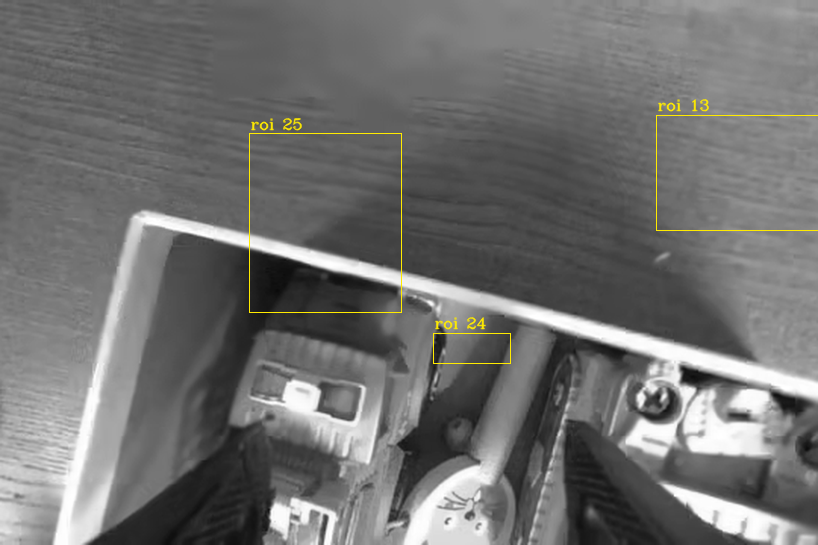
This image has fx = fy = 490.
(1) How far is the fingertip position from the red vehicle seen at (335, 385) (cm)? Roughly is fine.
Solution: approx. 4 centimeters
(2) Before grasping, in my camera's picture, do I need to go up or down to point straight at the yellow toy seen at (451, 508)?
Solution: down
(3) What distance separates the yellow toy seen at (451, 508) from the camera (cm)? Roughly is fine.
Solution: approx. 17 centimeters
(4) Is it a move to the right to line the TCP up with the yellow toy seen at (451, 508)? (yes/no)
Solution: yes
